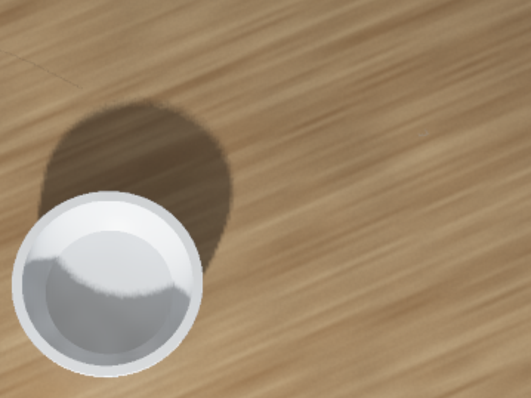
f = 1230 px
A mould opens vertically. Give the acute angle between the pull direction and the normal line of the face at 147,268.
0 degrees
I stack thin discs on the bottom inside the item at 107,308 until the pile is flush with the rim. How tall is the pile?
0.4 in
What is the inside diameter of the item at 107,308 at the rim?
1.8 in
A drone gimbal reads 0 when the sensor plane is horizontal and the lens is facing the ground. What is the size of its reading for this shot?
20 degrees
